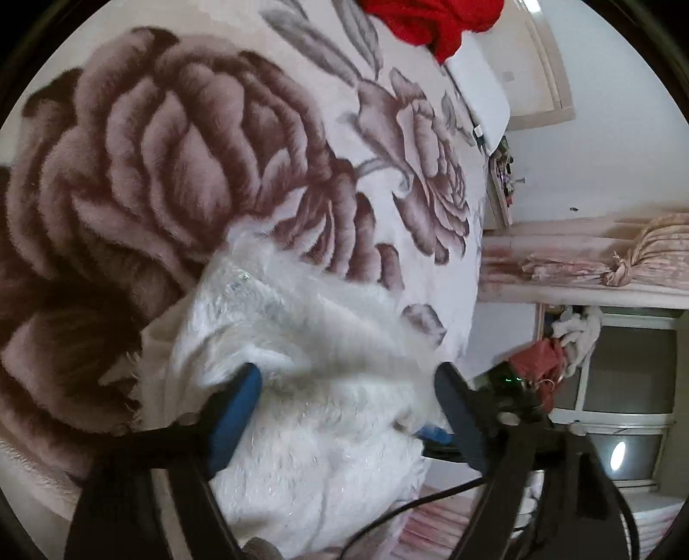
Please compute the straight-line distance between the spot at pixel column 561, row 338 and the spot at pixel column 399, row 76.
[1] 3092 millimeters [2] 5896 millimeters [3] 1622 millimeters
3
I need to know which is nearer the camera, the spot at pixel column 561, row 338 or the spot at pixel column 399, row 76.
[1] the spot at pixel column 561, row 338 [2] the spot at pixel column 399, row 76
2
checking depth order, the spot at pixel column 494, row 165 or the spot at pixel column 168, row 165 nearer the camera?
[1] the spot at pixel column 494, row 165 [2] the spot at pixel column 168, row 165
2
Say whether the spot at pixel column 570, row 268 is located less than 2000 millimeters from the camera that shot this.
[1] No [2] Yes
2
Depth of the spot at pixel column 528, row 161 from the viewer?
[1] 549 millimeters [2] 1167 millimeters
2
